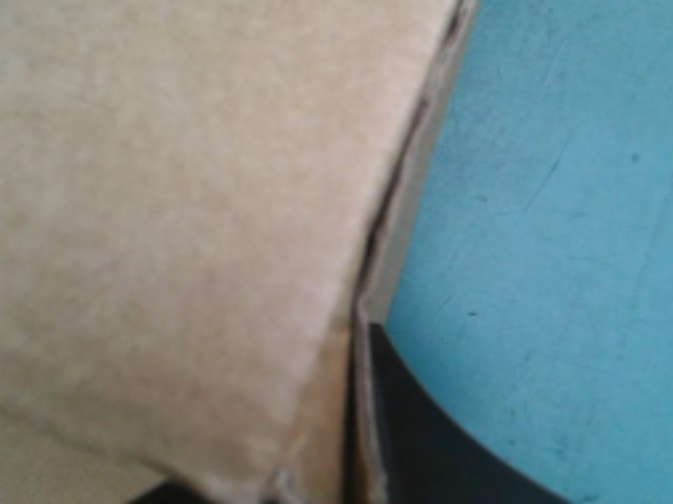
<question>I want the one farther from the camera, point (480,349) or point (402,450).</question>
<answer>Point (480,349)</answer>
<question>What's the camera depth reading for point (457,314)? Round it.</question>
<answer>25 cm</answer>
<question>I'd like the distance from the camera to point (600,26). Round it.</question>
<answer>26 cm</answer>
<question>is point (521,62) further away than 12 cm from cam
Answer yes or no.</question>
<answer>Yes</answer>
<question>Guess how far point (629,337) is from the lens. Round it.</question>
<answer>24 cm</answer>
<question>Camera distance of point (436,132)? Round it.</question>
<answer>26 cm</answer>
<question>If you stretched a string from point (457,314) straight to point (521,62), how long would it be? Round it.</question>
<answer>13 cm</answer>
